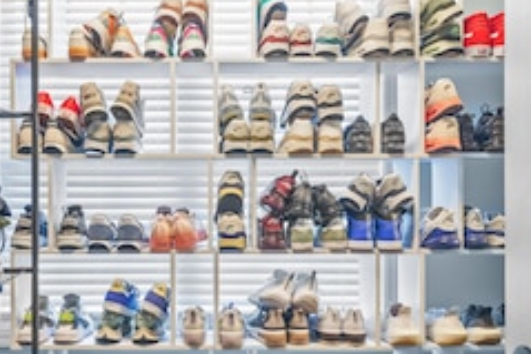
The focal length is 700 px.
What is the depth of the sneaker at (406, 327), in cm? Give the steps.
Edges: (401, 302), (401, 346)
Actual span across the line of sight ≈ 16.1 cm
Span in the image = 346 - 302 = 44 px
Distance from the camera = focal length × actual span / span in the image = 700 × 16.1 / 44 = 256.1 cm
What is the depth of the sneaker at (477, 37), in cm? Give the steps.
Edges: (477, 11), (477, 57)
Actual span across the line of sight ≈ 17.2 cm
Span in the image = 57 - 11 = 46 px
Distance from the camera = focal length × actual span / span in the image = 700 × 17.2 / 46 = 261.7 cm
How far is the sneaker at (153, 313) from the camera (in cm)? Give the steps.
Edges: (159, 282), (144, 345)
Actual span across the line of sight ≈ 24.3 cm
Span in the image = √((159 - 144)² + (345 - 282)²) = 65 px
Distance from the camera = focal length × actual span / span in the image = 700 × 24.3 / 65 = 261.7 cm
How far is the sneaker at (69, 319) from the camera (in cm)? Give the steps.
Edges: (71, 292), (71, 345)
Actual span across the line of sight ≈ 19.6 cm
Span in the image = 345 - 292 = 53 px
Distance from the camera = focal length × actual span / span in the image = 700 × 19.6 / 53 = 258.9 cm
